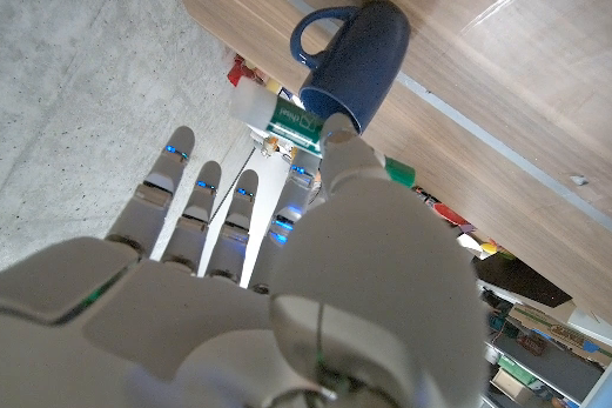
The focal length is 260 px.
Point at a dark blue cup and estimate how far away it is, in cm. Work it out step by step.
Location: (345, 88)
Edge pixels: (291, 36), (396, 75)
Span in pixels = √((396 − 291)² + (75 − 36)²) = 112 px
Physical span ≈ 11.2 cm
Distance = focal length × physical span ÷ span in pixels = 260 × 11.2 ÷ 112 = 26.0 cm
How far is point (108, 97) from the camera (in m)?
0.504
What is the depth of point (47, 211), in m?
0.529
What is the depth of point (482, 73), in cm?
25.6
